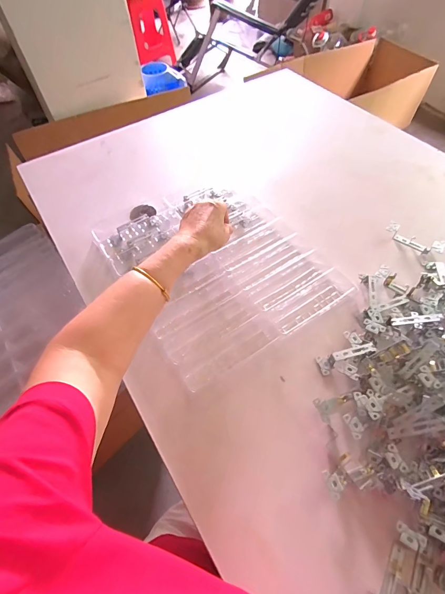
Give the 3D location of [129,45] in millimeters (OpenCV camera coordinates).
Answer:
(-492, -1332, 1709)

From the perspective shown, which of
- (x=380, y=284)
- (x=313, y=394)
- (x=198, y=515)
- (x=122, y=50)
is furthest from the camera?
(x=122, y=50)

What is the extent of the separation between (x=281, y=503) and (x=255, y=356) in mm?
200

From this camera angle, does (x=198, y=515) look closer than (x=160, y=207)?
Yes

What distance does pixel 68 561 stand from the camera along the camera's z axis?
0.197 m

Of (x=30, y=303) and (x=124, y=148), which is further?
(x=124, y=148)

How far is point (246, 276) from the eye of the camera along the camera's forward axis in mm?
605

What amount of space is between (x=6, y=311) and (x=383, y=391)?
0.756m

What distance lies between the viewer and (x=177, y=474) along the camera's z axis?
0.432 metres

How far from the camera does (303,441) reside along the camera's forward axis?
453mm

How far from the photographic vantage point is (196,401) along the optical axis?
1.595 ft

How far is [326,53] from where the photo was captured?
2.113 metres

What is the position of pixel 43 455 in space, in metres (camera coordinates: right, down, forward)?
(-0.134, 0.118, 0.241)

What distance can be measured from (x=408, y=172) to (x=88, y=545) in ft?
2.965

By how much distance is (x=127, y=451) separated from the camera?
1.146 metres

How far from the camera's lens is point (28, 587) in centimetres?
17.2

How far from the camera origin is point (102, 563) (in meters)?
0.211

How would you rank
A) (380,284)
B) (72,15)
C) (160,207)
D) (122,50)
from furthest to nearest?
(122,50)
(72,15)
(160,207)
(380,284)

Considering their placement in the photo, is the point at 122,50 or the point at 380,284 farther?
the point at 122,50

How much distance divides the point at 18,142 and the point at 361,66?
2.266 meters

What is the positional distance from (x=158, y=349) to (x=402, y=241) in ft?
1.710

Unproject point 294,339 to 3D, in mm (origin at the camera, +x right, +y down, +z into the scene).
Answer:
(118, 70, 531)

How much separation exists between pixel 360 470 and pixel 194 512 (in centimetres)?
22.2
